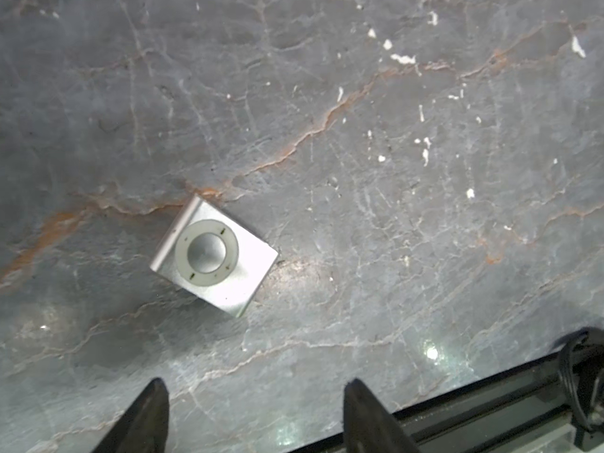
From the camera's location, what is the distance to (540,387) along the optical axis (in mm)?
258

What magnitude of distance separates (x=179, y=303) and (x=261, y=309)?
3.6 centimetres

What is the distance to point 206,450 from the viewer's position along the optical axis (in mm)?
138

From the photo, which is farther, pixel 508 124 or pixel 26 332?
pixel 508 124

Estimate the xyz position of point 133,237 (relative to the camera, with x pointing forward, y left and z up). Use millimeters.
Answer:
(106, 61, -4)

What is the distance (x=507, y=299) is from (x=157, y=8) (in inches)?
9.35

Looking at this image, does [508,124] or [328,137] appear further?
[508,124]

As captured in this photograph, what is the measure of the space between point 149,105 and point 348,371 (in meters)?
0.147

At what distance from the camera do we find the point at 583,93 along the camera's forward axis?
0.210 metres

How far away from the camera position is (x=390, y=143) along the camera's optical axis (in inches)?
5.95

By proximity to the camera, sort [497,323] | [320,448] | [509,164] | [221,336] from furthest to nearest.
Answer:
1. [497,323]
2. [509,164]
3. [320,448]
4. [221,336]

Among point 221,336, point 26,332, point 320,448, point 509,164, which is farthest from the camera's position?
point 509,164

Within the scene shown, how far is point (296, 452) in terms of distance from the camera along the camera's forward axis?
0.534ft

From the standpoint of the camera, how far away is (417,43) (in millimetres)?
147

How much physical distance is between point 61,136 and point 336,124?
0.103 metres

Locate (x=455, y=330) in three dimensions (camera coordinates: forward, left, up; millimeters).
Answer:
(201, -87, -56)

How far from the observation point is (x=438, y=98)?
0.159 meters

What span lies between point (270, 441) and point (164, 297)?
8.8cm

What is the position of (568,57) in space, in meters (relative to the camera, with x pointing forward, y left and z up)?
(0.198, -0.148, 0.090)

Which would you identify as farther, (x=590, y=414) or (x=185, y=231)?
(x=590, y=414)

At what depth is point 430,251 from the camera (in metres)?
0.177

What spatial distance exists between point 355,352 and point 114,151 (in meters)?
0.141

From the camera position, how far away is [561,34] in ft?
0.625
